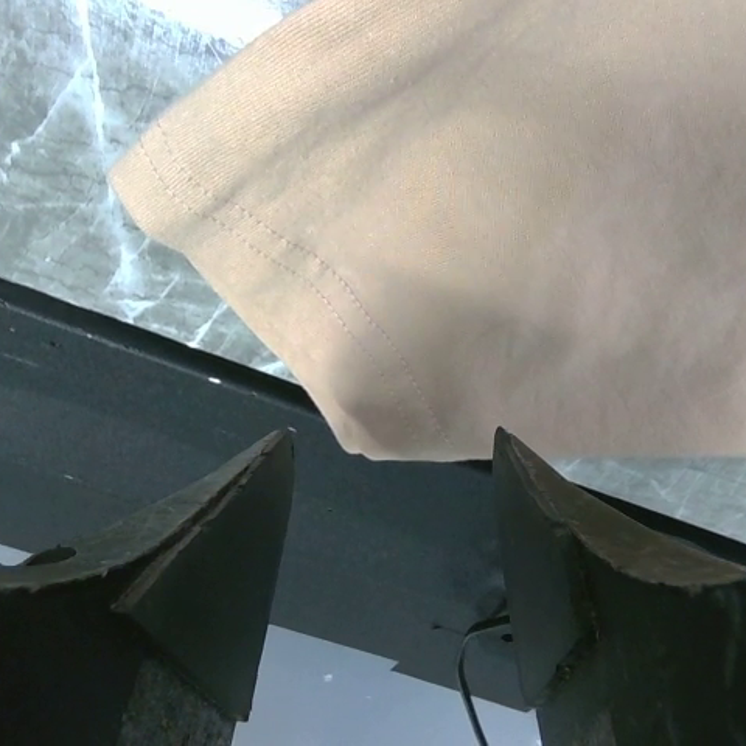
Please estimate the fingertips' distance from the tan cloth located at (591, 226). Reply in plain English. I'd put it at 7.0 cm.
